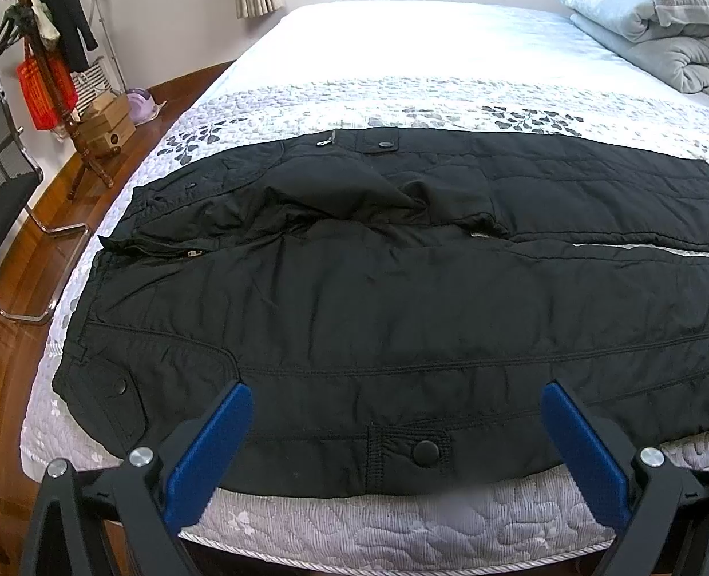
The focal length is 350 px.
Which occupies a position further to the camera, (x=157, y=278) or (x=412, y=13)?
(x=412, y=13)

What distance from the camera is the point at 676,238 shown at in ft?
0.92

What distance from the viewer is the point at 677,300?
241 millimetres

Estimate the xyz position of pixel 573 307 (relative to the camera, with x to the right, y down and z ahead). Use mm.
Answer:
(186, 17, 259)

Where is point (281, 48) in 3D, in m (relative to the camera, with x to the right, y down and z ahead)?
(-0.239, -0.699, 0.852)

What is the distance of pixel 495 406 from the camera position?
228 millimetres

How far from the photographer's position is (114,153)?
67.01 inches

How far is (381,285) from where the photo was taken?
0.960ft

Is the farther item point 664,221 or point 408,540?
point 664,221

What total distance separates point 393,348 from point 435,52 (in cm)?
79.2

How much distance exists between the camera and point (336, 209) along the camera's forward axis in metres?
0.33

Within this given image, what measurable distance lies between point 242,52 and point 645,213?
234.1cm

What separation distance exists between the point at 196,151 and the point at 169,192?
0.519 feet

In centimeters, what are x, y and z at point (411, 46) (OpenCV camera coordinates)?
(12.8, -63.0, 75.4)

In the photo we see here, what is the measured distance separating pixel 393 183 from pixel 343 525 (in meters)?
0.30

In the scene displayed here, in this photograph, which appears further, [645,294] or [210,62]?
[210,62]

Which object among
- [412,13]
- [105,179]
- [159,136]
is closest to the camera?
[412,13]

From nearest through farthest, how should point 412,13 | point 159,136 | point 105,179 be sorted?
point 412,13, point 105,179, point 159,136

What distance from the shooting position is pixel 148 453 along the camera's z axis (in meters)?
0.07

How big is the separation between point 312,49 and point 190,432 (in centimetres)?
101.0

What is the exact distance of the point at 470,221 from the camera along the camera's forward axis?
308mm

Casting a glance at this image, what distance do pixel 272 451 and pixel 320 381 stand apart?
6.4cm

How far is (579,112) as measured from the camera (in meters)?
0.49
